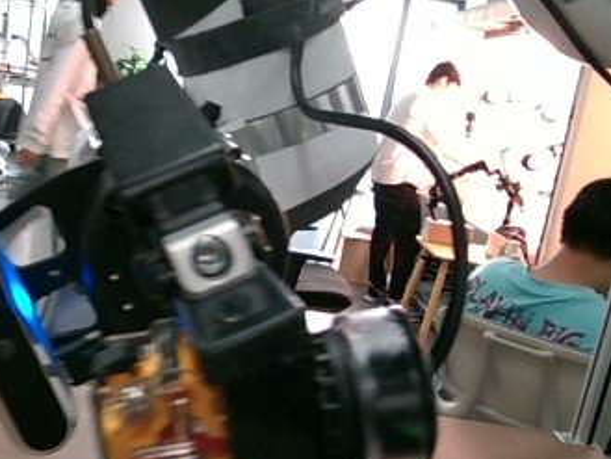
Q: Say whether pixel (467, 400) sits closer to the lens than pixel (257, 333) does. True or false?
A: false
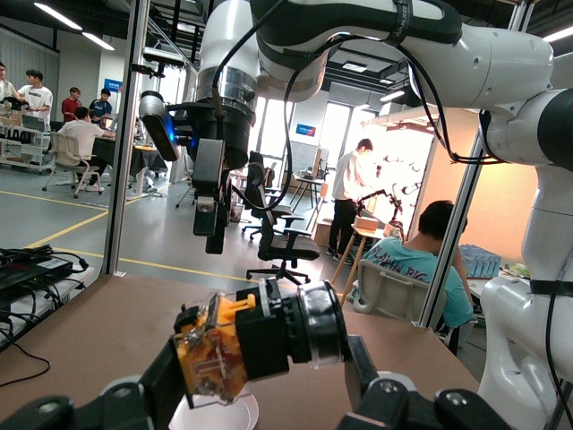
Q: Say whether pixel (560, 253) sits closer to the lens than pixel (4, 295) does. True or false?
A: true
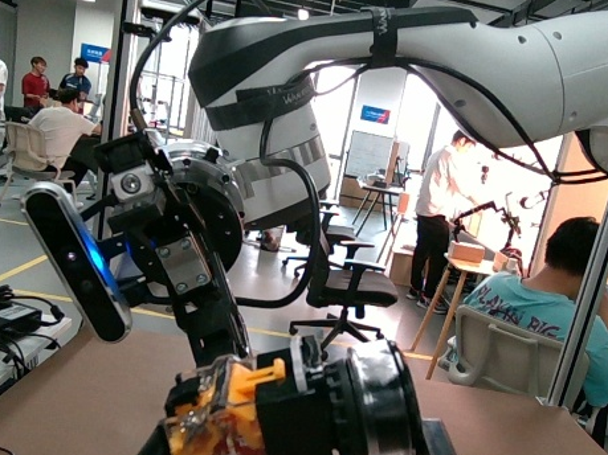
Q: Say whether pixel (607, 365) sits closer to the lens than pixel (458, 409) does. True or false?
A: false
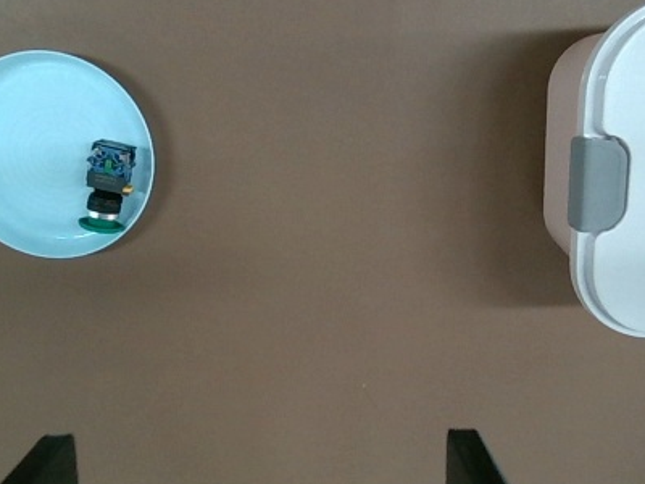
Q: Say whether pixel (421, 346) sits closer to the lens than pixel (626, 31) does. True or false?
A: false
